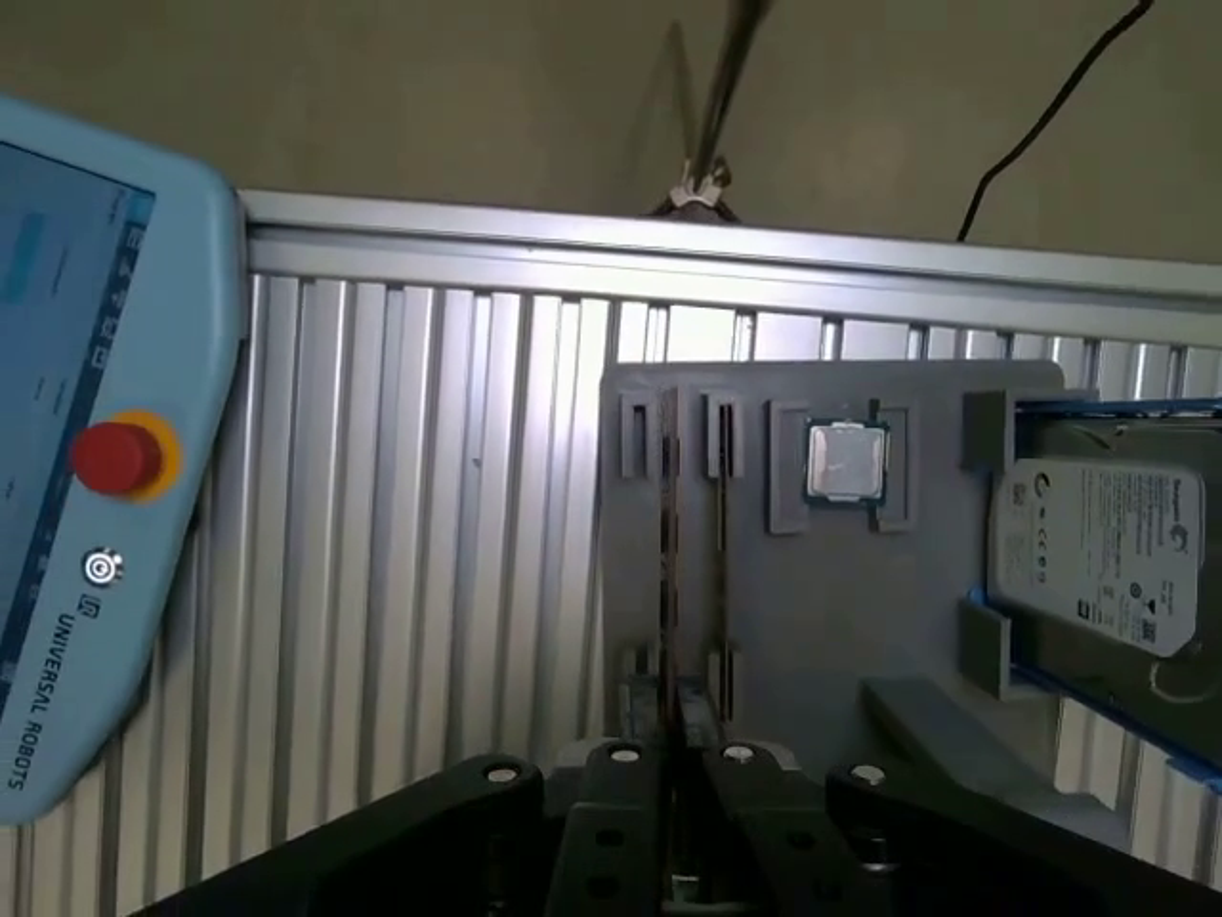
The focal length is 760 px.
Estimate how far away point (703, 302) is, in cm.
33.8
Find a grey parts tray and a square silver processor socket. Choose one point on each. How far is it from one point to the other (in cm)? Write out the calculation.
Grey parts tray: at (842, 593), depth: about 33.7 cm
Square silver processor socket: at (846, 449), depth: about 32.2 cm
Difference in the image plane: about 6.4 cm
Depth difference = 33.7 - 32.2 = 1.5 cm
Straight-line distance = sqrt(difference in the image plane^2 + depth difference^2) = sqrt(6.4^2 + 1.5^2) = 6.6 cm
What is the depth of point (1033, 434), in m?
0.297
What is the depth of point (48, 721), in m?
0.316
